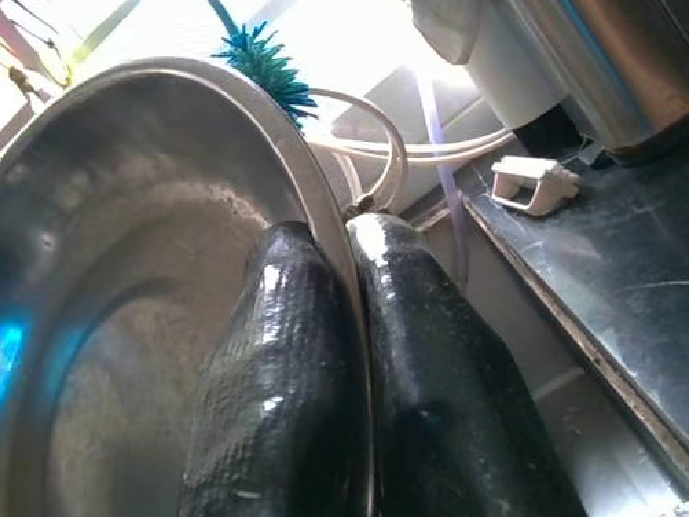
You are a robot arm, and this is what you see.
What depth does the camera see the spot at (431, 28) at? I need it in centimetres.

I'd say 37.8 centimeters.

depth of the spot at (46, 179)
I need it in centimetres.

Its depth is about 17.8 centimeters.

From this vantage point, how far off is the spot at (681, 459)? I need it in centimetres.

I'd estimate 15.3 centimeters.

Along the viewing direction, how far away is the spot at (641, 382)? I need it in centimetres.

I'd say 17.6 centimeters.

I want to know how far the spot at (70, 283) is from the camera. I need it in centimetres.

19.1 centimeters or so.

